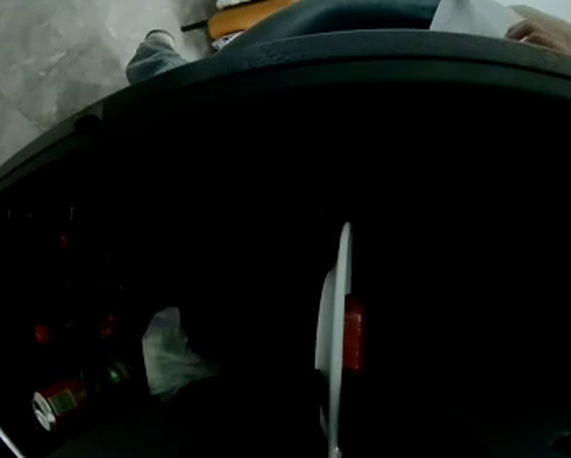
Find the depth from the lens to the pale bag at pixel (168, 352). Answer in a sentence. The camera is separated from the pale bag at pixel (168, 352) by 32.3cm.
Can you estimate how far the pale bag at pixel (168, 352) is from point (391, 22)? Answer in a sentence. A straight line from point (391, 22) to the pale bag at pixel (168, 352) would be 57.0cm long.
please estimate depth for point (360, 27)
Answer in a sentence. From the viewpoint of this photo, point (360, 27) is 30.6cm away.
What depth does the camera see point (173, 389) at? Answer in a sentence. The distance between the lens and point (173, 389) is 30.5cm.
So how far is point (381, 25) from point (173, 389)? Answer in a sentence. Point (173, 389) lies at a distance from point (381, 25) of about 60.0cm.
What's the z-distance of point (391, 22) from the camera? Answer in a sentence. The camera sees point (391, 22) at a depth of 28.4cm.
